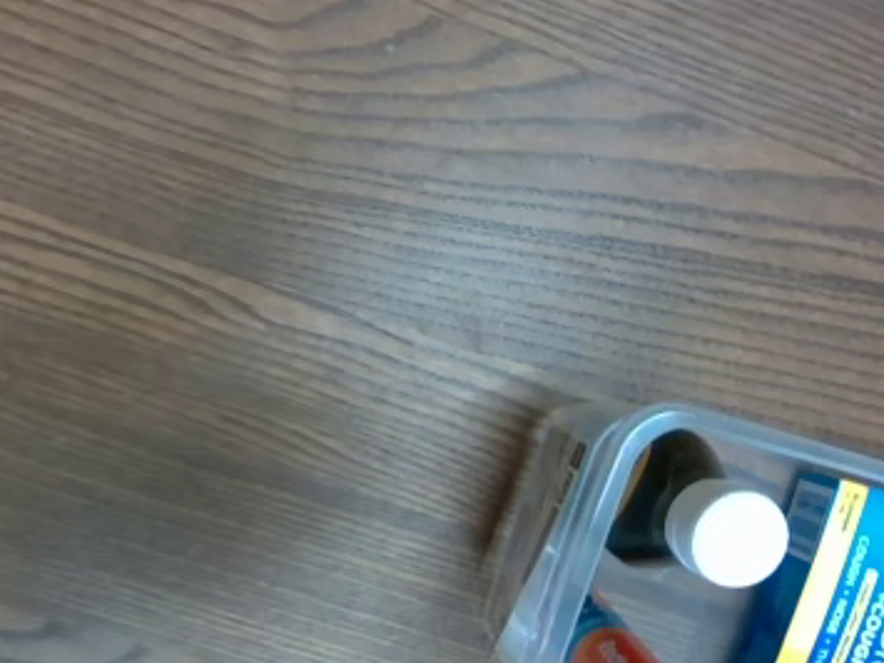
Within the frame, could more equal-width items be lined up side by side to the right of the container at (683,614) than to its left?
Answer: no
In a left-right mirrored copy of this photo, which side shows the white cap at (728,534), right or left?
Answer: left
